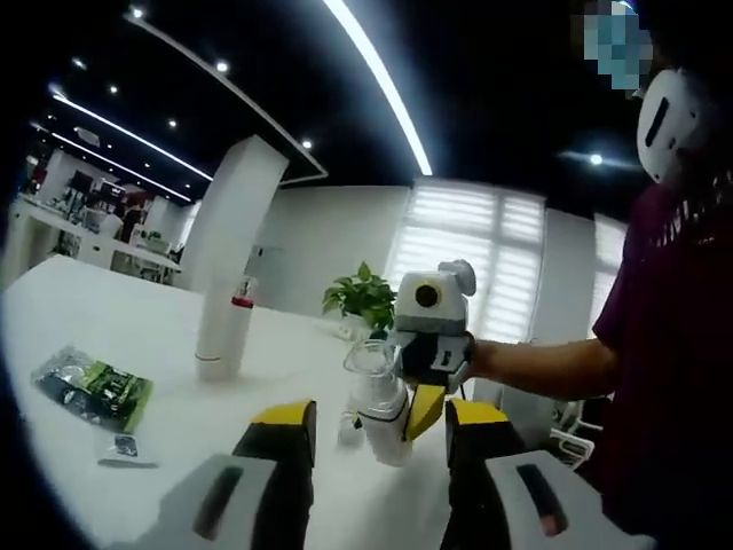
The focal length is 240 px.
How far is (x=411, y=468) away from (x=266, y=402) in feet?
0.69

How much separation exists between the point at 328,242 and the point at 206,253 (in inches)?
61.04

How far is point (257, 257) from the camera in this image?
3.48 metres

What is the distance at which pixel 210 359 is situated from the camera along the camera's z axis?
26.7cm

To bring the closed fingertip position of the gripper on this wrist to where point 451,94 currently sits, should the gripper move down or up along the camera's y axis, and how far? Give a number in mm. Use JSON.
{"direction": "up", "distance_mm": 1795}

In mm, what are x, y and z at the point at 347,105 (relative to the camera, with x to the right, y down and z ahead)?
(-306, -1918, 2002)

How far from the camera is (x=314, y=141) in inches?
105.67

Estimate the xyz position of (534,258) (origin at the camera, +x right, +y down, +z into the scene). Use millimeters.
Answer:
(1696, -326, 2198)

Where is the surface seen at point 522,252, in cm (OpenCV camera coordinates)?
(158.0, -38.9, 225.9)

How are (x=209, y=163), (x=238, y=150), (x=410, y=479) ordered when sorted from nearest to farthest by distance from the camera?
(x=410, y=479), (x=238, y=150), (x=209, y=163)

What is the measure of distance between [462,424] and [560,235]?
289.9 centimetres

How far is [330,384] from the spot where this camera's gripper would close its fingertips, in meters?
0.37

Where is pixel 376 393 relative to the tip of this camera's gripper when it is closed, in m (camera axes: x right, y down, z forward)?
(0.002, 0.008, 0.002)

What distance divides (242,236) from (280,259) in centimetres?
82.2

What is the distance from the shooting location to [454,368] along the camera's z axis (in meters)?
0.19

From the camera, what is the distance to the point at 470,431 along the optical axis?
0.255 feet

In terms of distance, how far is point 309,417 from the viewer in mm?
89

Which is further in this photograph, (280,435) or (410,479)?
(410,479)

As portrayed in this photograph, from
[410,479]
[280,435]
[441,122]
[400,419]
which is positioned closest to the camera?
[280,435]

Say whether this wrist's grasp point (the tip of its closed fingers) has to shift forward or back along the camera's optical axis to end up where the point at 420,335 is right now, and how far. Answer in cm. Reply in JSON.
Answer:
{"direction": "forward", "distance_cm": 11.2}

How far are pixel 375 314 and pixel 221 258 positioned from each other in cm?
220.1

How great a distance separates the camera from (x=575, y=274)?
1.93m

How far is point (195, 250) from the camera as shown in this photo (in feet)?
6.88

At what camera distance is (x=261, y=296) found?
10.719 feet

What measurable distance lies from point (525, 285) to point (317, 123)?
2.98m

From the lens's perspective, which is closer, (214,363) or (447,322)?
(447,322)
